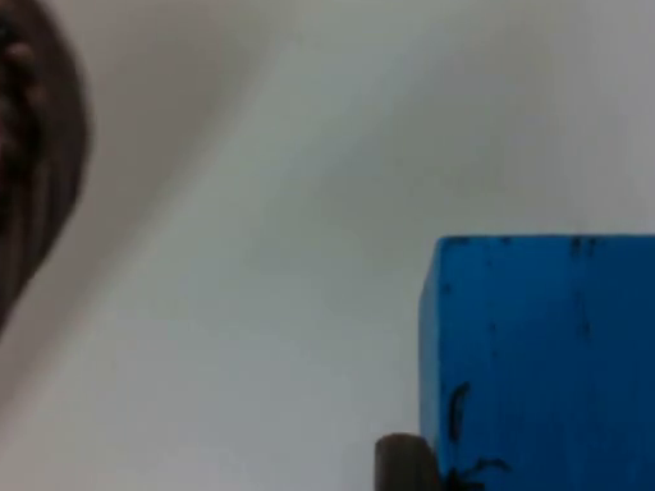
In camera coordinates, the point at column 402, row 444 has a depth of 0.110 metres.
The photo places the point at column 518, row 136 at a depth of 0.345 metres.
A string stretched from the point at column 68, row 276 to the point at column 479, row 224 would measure 0.180 metres.
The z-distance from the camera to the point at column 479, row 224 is 0.342 metres.
